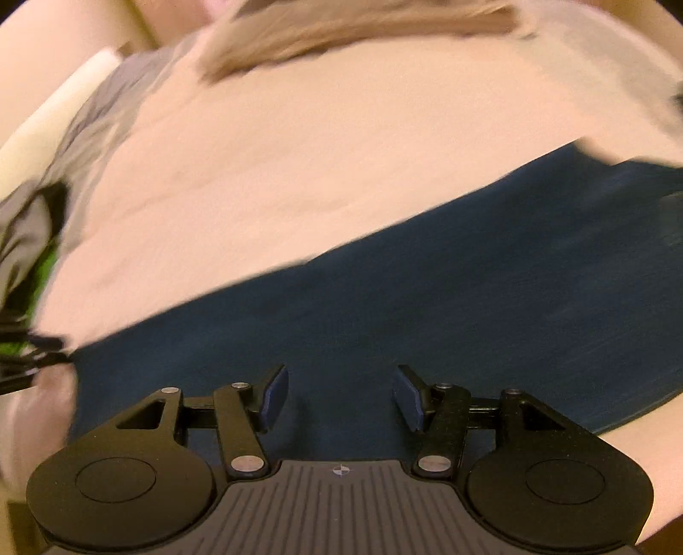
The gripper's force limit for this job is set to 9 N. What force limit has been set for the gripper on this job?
The force limit is set to 9 N.
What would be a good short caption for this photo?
An open gripper hovers near dark blue cloth spread on pale bedding.
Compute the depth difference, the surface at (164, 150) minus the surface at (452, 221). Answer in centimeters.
20.3 centimetres
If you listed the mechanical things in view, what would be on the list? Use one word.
Gripper
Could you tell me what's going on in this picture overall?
A dark navy piece of fabric lies across a pale peach, bed-like surface, with a beige cushion-like item near the top. A black two-fingered gripper reaches in from the bottom edge, and some grey and green material shows at the left.
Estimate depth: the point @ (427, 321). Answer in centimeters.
18.6 centimetres
